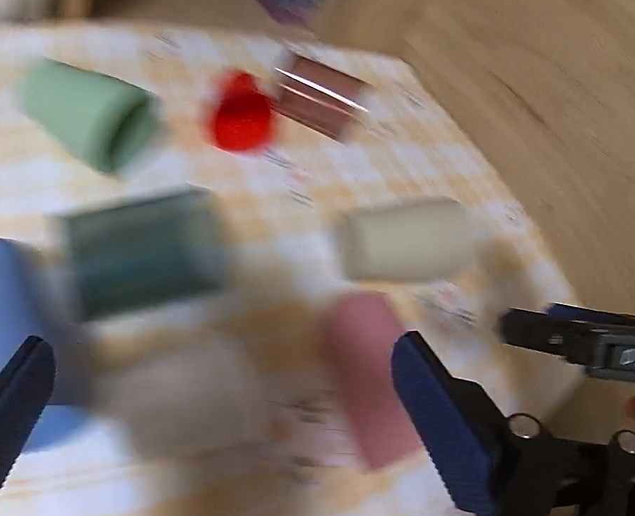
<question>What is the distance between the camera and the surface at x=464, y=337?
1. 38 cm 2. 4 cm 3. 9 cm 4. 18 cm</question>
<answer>1. 38 cm</answer>
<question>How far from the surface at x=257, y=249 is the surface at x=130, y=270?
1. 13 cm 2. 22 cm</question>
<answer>1. 13 cm</answer>
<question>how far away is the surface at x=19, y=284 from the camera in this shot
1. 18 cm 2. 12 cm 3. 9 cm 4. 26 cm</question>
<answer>1. 18 cm</answer>
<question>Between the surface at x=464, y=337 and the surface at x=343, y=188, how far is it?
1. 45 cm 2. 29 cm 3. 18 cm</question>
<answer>3. 18 cm</answer>
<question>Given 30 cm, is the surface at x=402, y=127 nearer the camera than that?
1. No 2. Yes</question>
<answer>1. No</answer>
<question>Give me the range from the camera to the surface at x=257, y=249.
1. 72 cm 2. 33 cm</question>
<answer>2. 33 cm</answer>
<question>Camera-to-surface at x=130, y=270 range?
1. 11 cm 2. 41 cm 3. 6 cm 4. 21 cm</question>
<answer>4. 21 cm</answer>
